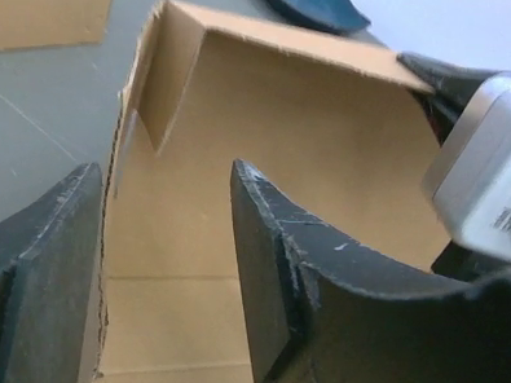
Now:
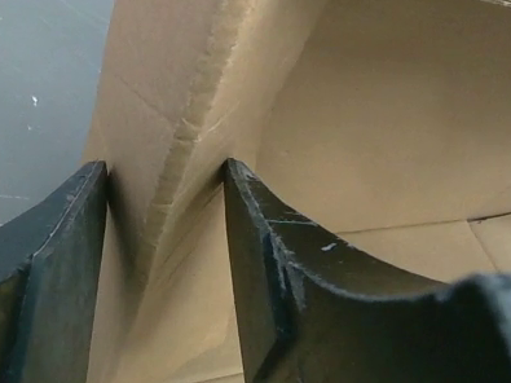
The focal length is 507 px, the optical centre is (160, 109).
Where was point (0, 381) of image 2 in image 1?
on the gripper
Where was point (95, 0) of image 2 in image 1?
hidden
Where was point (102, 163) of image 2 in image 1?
on the gripper
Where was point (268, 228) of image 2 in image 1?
on the gripper
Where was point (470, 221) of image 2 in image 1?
hidden
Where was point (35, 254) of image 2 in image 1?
on the gripper
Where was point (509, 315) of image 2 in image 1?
on the gripper
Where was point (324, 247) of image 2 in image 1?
on the gripper
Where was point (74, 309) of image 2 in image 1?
on the gripper
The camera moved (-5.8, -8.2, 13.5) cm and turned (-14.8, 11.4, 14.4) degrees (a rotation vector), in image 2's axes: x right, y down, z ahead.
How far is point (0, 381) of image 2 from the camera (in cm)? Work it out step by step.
Match in image 1: it moves with the camera, so can't triangulate
Depth by eye ~ 6.5 cm
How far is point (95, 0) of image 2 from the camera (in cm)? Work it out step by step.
Match in image 1: hidden, so can't triangulate
Depth by eye ~ 34.6 cm
